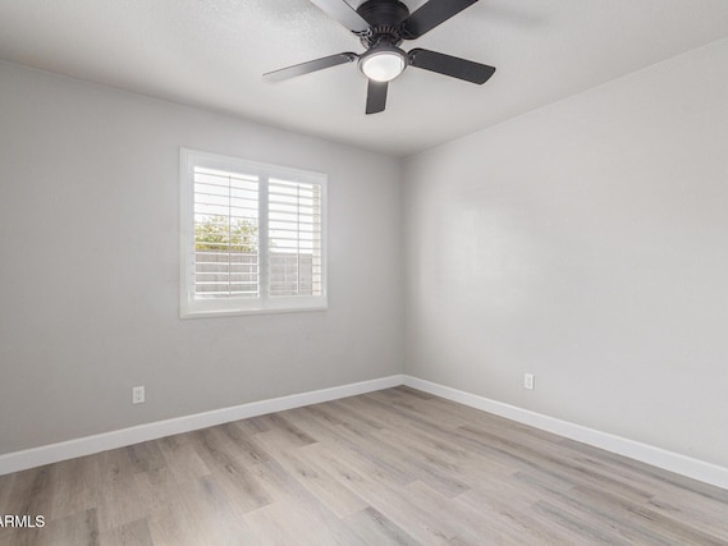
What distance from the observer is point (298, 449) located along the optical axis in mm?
2759

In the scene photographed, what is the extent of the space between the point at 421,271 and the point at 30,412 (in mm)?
3349

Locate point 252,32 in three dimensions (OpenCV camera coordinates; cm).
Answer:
(-61, -132, 218)

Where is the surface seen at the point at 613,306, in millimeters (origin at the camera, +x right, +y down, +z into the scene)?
(1701, 226, 2727)

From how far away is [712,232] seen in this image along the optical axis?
231 cm

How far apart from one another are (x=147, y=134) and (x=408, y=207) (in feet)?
8.41

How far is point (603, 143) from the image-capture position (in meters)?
2.78

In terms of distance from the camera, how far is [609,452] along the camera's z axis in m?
2.71

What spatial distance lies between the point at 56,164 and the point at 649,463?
14.0ft

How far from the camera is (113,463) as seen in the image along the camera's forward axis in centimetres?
254

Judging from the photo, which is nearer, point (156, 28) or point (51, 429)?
point (156, 28)

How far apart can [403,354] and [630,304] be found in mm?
2371

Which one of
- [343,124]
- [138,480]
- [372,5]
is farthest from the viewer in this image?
[343,124]

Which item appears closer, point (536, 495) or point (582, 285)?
point (536, 495)

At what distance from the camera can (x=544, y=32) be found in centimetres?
218

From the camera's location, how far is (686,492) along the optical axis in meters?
2.19

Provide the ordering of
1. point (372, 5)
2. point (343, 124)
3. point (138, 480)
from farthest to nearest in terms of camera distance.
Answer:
point (343, 124) → point (138, 480) → point (372, 5)

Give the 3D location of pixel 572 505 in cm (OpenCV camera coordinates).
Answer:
(108, 121, 207)

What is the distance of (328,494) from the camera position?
2.19m

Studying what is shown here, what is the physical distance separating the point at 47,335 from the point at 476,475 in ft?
9.31

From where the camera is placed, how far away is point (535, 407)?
125 inches

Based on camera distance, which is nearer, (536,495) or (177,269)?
(536,495)

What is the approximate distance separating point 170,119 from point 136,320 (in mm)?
1529
